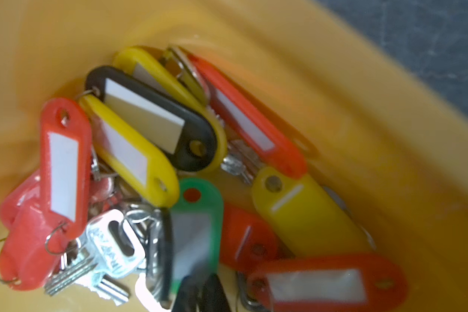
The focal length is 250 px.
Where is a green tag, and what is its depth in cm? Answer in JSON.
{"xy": [196, 213], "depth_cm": 8.5}
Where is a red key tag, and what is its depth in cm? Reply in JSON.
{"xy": [66, 138], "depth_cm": 8.3}
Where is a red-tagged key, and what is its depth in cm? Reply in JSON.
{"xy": [341, 283], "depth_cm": 7.6}
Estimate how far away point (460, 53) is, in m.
0.08
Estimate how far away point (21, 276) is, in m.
0.10
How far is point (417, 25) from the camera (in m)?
0.08
